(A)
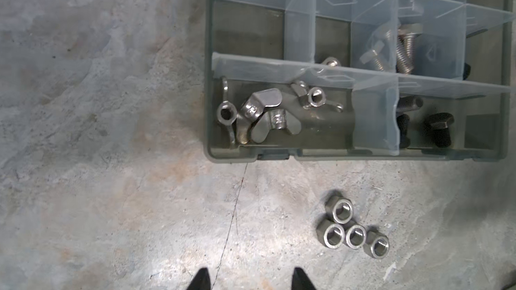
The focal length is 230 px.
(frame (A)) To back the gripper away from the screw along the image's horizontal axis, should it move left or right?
left

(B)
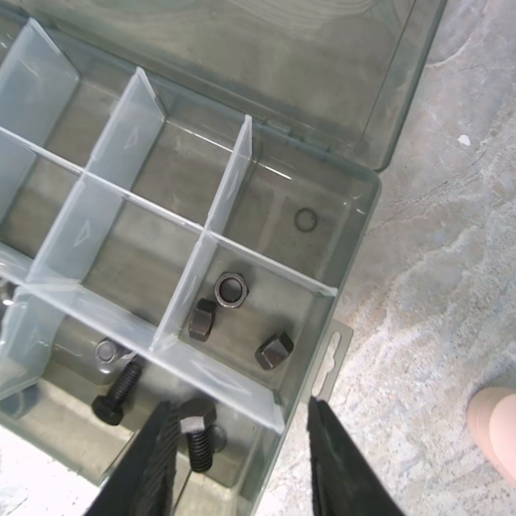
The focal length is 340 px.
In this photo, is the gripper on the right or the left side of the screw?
right

